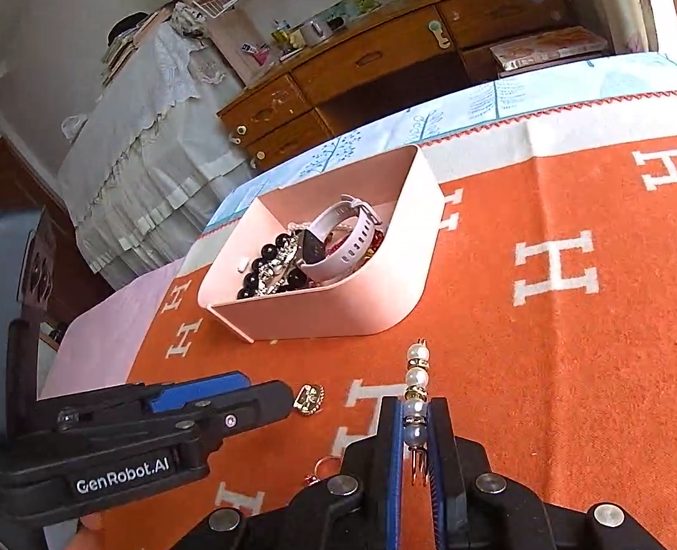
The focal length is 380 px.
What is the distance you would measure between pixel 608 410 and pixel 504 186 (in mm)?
173

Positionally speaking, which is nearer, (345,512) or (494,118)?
(345,512)

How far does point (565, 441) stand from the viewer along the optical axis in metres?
0.12

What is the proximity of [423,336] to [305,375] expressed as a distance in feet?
0.27

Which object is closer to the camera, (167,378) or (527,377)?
(527,377)

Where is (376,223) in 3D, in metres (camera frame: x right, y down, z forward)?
(0.025, -0.035, 0.256)

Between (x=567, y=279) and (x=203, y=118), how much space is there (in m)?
1.50

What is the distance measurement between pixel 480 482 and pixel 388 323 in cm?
15.1

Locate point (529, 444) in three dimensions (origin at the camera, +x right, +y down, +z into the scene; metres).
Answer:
(0.076, 0.069, 0.130)

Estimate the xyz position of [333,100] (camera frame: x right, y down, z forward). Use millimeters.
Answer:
(-40, -607, 1235)

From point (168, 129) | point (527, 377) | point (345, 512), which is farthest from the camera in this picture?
point (168, 129)

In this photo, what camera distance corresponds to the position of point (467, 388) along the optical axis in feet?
0.54

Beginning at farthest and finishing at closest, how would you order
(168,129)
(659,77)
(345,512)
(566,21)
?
1. (168,129)
2. (566,21)
3. (659,77)
4. (345,512)

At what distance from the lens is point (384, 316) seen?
0.702ft

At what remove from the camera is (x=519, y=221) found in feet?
0.70

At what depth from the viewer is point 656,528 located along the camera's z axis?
0.249 feet

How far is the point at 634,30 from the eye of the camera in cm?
37.9

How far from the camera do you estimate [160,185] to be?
149.2 centimetres

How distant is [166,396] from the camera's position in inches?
7.09

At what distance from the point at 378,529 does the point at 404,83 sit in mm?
1263

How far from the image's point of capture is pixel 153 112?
1.36 meters

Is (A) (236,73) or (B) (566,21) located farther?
(A) (236,73)

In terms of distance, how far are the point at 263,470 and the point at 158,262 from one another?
6.193 feet
